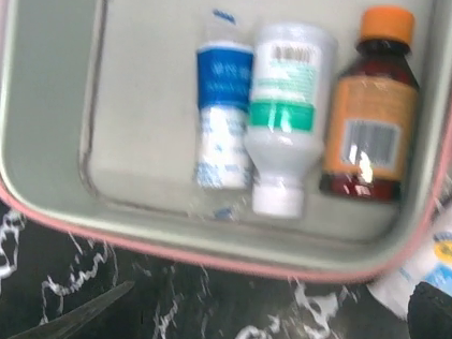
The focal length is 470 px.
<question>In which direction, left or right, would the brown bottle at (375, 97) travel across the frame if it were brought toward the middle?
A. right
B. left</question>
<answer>B</answer>
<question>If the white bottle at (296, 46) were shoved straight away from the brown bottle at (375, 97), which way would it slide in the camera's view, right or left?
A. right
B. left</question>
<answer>B</answer>
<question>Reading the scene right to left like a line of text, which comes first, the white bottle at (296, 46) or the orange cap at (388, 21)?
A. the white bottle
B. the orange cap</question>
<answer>B</answer>
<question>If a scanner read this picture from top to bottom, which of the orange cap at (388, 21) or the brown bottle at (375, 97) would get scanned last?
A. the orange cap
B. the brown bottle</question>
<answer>B</answer>
